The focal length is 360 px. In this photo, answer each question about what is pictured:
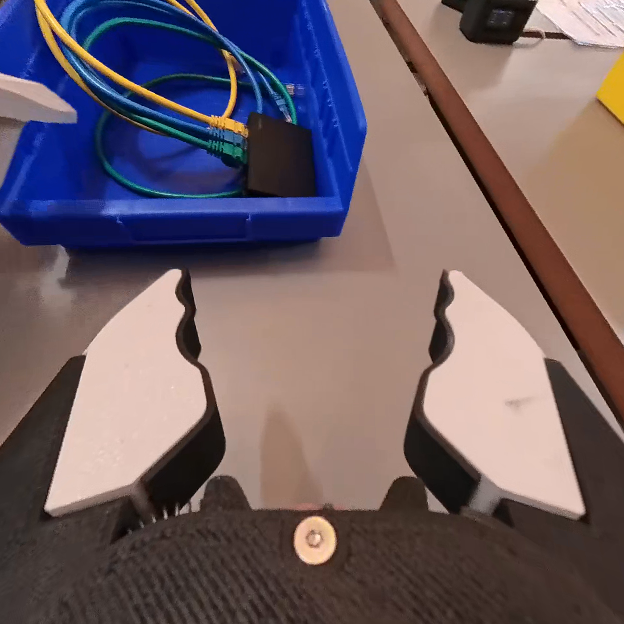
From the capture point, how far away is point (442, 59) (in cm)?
41.7

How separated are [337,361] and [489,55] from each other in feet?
1.52

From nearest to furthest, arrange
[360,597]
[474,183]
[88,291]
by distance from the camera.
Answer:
1. [360,597]
2. [88,291]
3. [474,183]

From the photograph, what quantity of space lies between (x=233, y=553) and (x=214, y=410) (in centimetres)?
2.9

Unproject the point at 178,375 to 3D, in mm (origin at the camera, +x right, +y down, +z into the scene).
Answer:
(-30, 14, 82)

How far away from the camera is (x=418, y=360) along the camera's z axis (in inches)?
9.53

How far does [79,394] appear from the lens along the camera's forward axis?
0.08m

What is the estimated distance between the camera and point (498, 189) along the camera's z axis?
335mm

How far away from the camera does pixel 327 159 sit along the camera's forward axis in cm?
25.4

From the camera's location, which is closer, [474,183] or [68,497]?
[68,497]

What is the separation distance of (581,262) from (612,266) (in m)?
0.03

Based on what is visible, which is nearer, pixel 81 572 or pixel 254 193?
pixel 81 572

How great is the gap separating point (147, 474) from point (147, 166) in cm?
30.3

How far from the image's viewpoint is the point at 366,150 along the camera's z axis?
13.58 inches

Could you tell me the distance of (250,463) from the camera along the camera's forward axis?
7.97 inches

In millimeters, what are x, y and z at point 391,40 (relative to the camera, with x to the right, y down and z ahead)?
(108, -368, 462)

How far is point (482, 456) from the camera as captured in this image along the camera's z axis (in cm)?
6.6

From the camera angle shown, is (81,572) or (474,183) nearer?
(81,572)

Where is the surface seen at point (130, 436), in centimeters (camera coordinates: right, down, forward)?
(-3.4, 2.3, 6.9)

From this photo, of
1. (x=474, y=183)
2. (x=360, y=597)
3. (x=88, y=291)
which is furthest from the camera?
(x=474, y=183)

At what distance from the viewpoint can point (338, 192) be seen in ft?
0.78

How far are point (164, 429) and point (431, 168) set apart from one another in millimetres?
347

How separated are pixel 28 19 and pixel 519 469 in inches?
14.13
